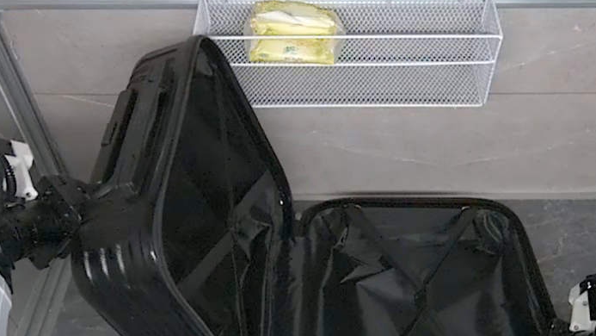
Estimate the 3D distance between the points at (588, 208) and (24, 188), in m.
0.99
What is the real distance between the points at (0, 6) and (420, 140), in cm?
70.9
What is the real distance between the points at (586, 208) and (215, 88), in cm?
75.4
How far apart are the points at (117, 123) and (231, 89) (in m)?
0.23
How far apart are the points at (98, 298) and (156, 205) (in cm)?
11.2
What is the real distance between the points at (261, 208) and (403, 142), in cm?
29.2
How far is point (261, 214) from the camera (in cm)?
106.1
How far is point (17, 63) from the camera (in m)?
1.03
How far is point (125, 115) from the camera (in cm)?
74.0
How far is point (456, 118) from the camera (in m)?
1.13
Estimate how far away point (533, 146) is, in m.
1.18
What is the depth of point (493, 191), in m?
1.26
